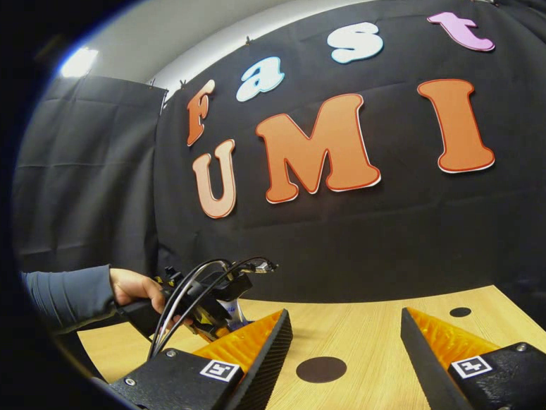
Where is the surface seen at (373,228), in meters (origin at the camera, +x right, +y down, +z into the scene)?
(0.262, 0.072, 0.545)

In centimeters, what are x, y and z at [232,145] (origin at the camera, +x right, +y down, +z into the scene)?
(-16.5, -25.6, 83.7)

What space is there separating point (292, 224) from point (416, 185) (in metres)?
0.385

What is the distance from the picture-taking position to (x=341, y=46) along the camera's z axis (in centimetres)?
57.3

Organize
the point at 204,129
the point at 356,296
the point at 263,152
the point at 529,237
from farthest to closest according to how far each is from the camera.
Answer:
the point at 204,129 → the point at 263,152 → the point at 356,296 → the point at 529,237

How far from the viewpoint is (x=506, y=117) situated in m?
0.294

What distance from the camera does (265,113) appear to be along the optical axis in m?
0.743

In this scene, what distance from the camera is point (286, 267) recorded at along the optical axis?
720 mm

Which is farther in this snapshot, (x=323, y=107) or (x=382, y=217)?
(x=323, y=107)

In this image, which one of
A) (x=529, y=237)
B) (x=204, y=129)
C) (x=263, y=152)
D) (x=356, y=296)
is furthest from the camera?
(x=204, y=129)

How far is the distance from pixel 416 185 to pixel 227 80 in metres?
0.966

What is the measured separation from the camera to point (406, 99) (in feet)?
1.521

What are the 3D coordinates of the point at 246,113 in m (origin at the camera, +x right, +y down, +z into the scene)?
(-0.121, -0.388, 0.803)

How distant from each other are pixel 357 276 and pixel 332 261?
0.294 feet

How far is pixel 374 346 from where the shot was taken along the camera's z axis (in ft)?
1.066

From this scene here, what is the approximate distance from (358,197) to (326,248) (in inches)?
7.63

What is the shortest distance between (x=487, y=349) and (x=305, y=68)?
2.854ft

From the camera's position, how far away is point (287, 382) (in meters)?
0.269

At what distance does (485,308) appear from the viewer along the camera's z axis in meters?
0.279

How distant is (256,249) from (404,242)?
49.5 centimetres

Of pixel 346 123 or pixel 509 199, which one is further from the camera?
pixel 346 123

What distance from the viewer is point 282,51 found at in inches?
28.52
